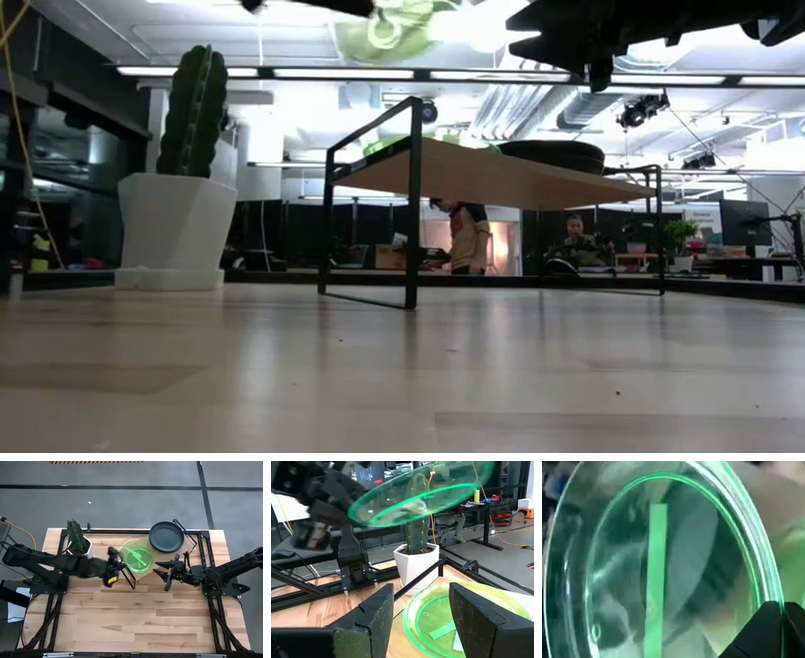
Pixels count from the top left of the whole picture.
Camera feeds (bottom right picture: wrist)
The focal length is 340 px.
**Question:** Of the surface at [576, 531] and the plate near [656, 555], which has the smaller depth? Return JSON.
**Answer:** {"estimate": "plate near [656, 555]"}

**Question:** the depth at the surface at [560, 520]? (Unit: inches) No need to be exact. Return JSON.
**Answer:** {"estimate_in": 8}

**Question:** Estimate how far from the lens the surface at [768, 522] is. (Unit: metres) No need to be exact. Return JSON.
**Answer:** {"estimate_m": 0.34}

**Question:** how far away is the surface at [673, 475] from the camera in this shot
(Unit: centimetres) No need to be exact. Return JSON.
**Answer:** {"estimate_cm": 16}

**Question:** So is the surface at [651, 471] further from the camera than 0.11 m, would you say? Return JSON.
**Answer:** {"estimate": true}

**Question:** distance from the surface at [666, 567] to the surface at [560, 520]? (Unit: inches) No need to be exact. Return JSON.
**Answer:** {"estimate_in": 3}

